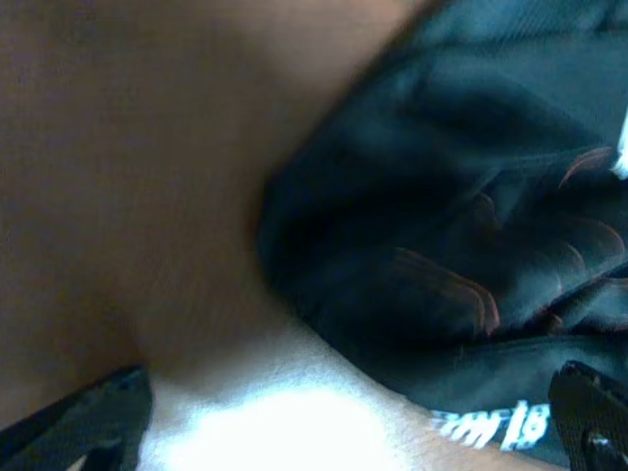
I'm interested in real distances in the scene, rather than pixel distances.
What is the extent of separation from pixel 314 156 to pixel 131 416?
0.07 m

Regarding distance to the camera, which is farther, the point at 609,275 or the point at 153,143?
the point at 609,275

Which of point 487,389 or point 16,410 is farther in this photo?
point 487,389

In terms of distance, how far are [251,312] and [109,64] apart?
0.07 meters

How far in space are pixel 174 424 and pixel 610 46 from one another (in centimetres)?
16.2

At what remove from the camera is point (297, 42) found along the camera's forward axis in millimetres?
108

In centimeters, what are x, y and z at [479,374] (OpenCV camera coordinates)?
(4.8, 4.0, 11.9)

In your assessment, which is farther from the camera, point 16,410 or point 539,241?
point 539,241

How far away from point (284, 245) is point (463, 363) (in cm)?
6.1

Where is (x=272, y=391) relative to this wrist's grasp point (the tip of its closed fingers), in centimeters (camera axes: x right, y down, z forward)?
(-1.8, 0.7, 1.8)

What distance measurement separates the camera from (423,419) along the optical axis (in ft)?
0.41

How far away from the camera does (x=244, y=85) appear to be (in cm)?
10.5

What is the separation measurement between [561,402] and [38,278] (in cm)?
11.7

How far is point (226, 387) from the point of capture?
0.358 feet

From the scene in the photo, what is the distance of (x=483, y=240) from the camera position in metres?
0.12

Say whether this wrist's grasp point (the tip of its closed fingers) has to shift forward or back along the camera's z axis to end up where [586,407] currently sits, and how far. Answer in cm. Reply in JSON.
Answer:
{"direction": "back", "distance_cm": 1.7}

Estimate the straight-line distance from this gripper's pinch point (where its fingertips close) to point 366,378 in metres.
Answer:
0.03

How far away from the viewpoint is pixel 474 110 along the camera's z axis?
0.11 metres

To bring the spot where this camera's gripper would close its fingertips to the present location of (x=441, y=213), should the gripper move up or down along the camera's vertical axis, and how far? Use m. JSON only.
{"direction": "up", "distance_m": 0.040}

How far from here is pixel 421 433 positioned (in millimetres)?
124

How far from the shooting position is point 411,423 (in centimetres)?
12.3

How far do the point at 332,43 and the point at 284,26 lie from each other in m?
0.01

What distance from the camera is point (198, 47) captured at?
10.2 centimetres

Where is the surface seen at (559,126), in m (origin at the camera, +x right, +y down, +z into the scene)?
(0.071, -0.032, 0.116)

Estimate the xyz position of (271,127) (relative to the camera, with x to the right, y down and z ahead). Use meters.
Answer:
(-0.010, -0.027, 0.108)
